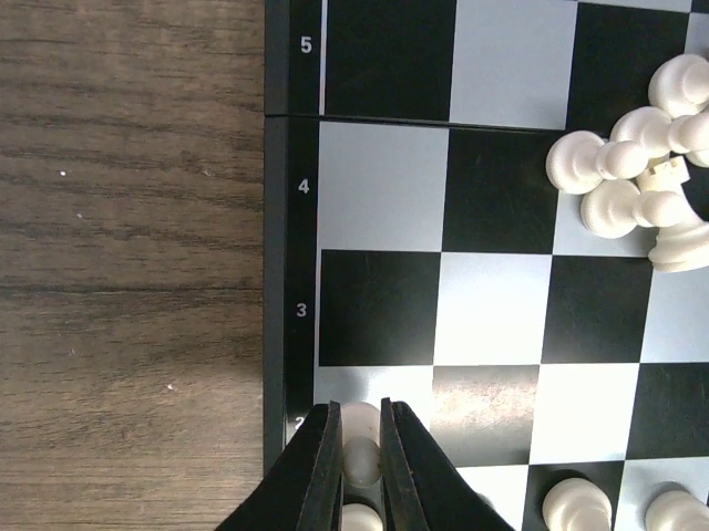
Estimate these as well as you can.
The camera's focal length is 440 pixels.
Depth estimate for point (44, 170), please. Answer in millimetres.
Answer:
115 millimetres
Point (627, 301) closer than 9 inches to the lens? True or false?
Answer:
true
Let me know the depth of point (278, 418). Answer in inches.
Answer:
4.6 inches
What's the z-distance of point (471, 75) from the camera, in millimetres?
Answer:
109 millimetres
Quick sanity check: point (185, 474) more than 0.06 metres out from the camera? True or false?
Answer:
true
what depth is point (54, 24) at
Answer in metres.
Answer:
0.110 metres
